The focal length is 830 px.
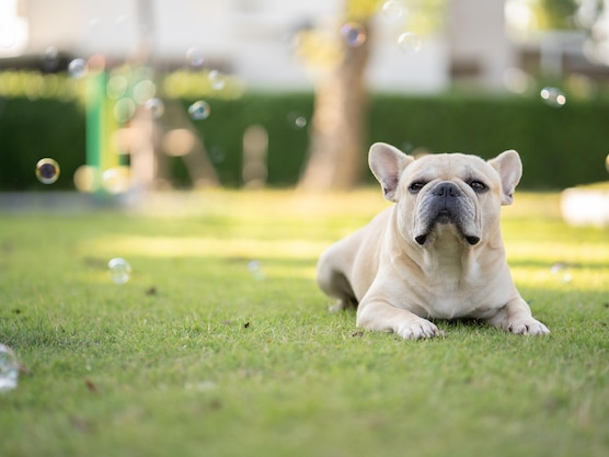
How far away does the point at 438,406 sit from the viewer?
3.10 meters

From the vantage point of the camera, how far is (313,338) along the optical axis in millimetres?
4426

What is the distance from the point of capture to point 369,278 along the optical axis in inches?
210

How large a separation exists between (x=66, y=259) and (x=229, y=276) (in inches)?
86.4

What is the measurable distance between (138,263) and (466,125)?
13.5m

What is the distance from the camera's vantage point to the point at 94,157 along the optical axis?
15660 millimetres

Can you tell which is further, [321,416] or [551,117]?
[551,117]

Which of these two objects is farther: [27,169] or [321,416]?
[27,169]

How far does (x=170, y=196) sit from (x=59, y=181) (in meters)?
4.16

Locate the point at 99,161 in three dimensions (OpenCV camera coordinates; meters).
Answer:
(-3.80, -1.24, 15.47)

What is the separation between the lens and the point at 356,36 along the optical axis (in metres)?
7.46

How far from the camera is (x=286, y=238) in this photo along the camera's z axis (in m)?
10.8

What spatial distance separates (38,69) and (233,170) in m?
8.20

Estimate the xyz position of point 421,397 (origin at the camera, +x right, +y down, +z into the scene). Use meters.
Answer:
(0.45, 0.65, 3.20)

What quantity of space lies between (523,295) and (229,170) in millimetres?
14341

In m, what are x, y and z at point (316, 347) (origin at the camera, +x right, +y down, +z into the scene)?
(0.06, 0.59, 4.14)

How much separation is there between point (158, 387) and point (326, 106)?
44.3ft

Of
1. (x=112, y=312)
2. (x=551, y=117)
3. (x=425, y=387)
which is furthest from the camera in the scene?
(x=551, y=117)

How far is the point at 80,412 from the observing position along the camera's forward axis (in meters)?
3.16

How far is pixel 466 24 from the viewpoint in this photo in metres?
30.5

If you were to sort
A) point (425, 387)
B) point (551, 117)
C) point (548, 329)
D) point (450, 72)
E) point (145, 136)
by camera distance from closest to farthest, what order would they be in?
1. point (425, 387)
2. point (548, 329)
3. point (145, 136)
4. point (551, 117)
5. point (450, 72)

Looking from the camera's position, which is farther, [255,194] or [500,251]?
[255,194]

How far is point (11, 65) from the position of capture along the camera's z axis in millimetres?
23779
